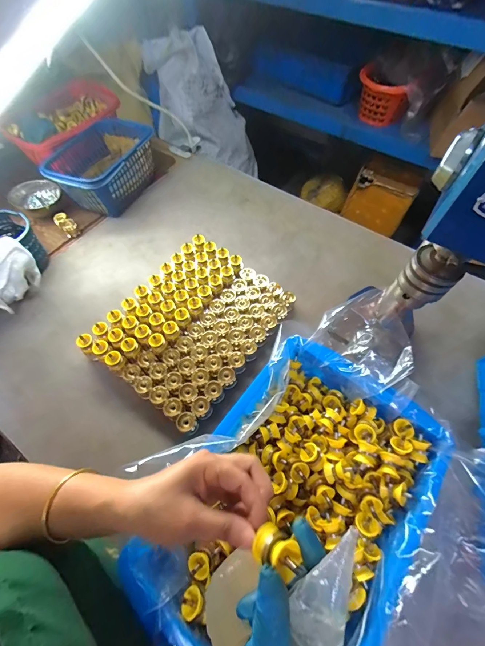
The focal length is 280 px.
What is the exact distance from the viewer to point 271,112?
3.855 ft

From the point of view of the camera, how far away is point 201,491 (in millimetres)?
231

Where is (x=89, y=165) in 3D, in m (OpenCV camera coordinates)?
(-0.392, -0.404, 0.724)

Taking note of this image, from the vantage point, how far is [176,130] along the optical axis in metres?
1.014

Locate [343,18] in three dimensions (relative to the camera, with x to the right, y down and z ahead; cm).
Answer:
(30.0, -90.4, 83.6)

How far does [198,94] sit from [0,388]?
3.373ft

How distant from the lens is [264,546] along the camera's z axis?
19.4 cm

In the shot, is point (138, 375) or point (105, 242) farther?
point (105, 242)

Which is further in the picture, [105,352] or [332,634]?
[105,352]

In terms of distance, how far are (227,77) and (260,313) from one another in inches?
41.58

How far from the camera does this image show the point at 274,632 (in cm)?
16.5

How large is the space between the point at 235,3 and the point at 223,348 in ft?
3.454

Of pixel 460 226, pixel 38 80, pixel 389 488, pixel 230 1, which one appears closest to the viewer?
pixel 460 226

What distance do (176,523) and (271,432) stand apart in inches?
7.15

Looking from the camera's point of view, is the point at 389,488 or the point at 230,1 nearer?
the point at 389,488

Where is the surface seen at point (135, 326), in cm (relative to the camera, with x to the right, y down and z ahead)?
(-18.9, 0.5, 49.9)

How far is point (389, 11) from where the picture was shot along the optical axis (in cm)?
80.4

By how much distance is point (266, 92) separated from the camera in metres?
1.106

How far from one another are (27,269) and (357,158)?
151.5 cm

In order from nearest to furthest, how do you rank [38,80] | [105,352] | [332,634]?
[332,634] < [105,352] < [38,80]

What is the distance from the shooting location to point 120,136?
28.67 inches

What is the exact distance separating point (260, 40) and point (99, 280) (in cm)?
99.1

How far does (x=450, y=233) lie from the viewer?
231mm
